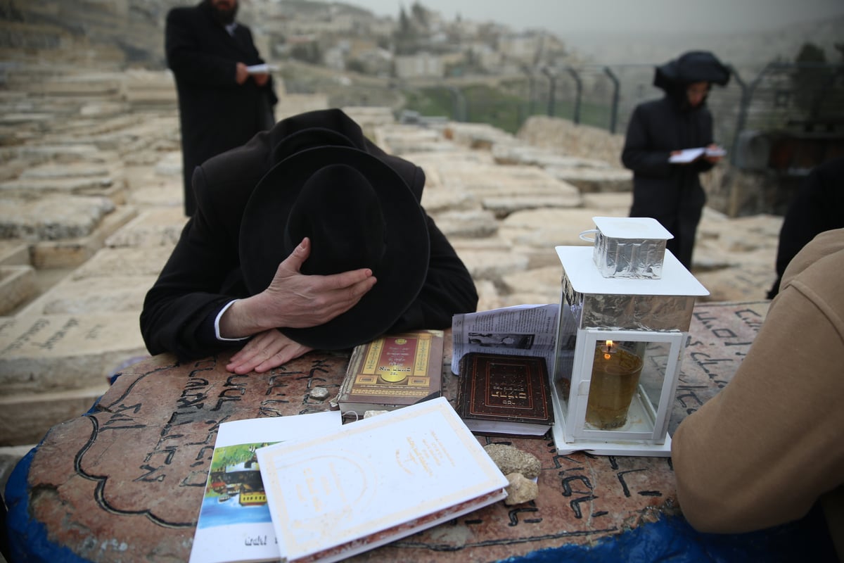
Of the white lantern and the open pamphlet located at (506, 333), the one farther from the camera is the open pamphlet.
The camera sees the black coat sleeve located at (193, 287) at a depth of 1182 millimeters.
In this image, the depth of the prayer book located at (392, 373) is roughly 1012 millimeters.
Along the camera's viewing axis, point (439, 308) is 1186 millimeters out.
The distance from the camera to point (228, 269) is 1243 millimeters.
The 3D distance between the open pamphlet located at (506, 333) and point (228, 269) comes to 553 millimeters.
Given point (314, 340) and point (369, 478), the farther one from the lens is point (314, 340).
A straight line from the black coat sleeve located at (193, 287) to the prayer book located at (392, 373) would be 425 millimeters long.
